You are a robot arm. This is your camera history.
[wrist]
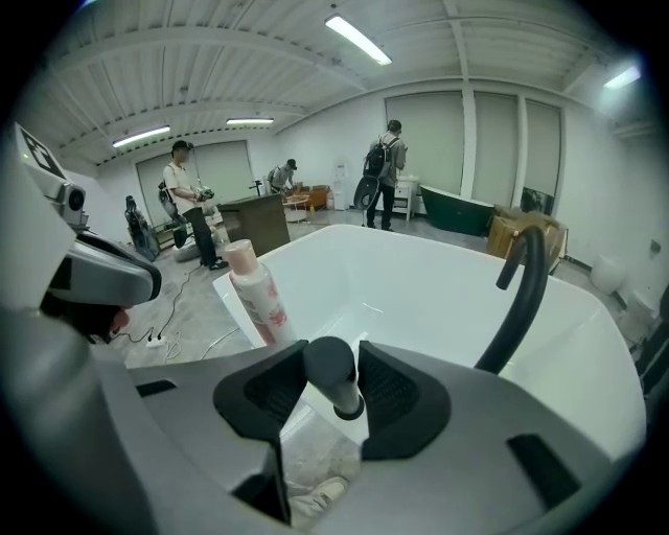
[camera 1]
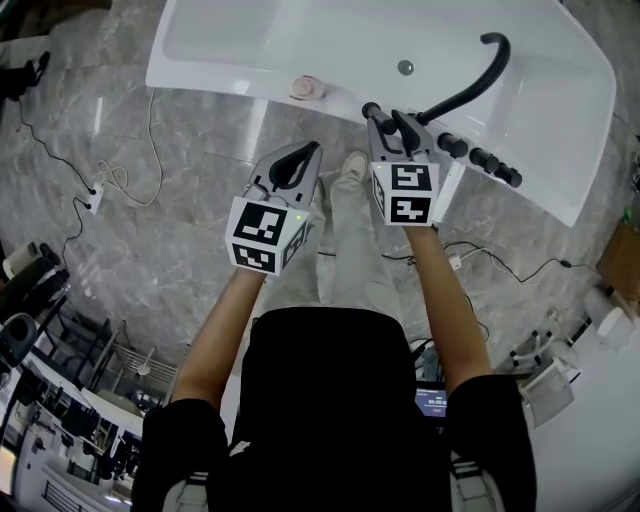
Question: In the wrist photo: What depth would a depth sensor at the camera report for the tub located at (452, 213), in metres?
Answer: 2.11

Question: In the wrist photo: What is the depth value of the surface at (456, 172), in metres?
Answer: 2.28

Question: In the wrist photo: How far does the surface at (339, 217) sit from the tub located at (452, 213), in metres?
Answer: 2.22

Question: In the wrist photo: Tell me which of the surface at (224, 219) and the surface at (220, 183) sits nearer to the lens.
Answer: surface at (224, 219)

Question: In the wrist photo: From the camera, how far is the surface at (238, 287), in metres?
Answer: 0.17

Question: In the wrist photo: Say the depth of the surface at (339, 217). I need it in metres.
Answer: 3.44

